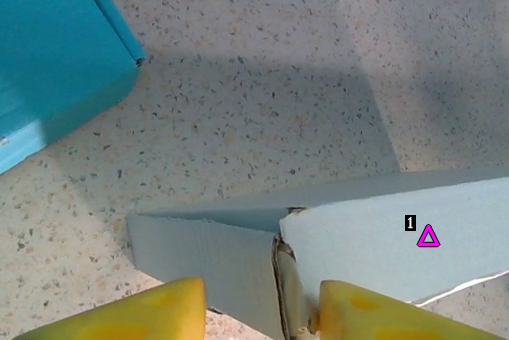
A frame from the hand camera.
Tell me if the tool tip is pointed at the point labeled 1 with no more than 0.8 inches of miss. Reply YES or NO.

NO

